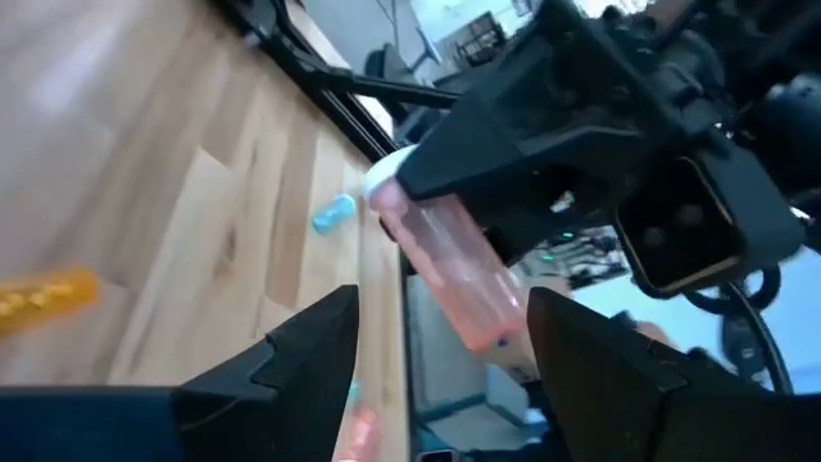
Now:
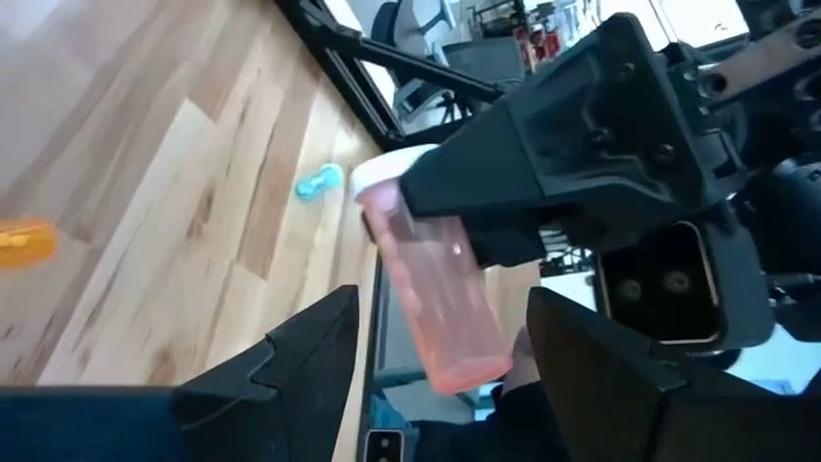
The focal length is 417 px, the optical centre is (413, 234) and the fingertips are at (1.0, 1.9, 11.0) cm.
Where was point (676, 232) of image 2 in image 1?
[675, 169]
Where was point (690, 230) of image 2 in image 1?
[687, 163]
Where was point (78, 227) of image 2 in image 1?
[116, 274]
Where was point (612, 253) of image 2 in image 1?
[624, 206]
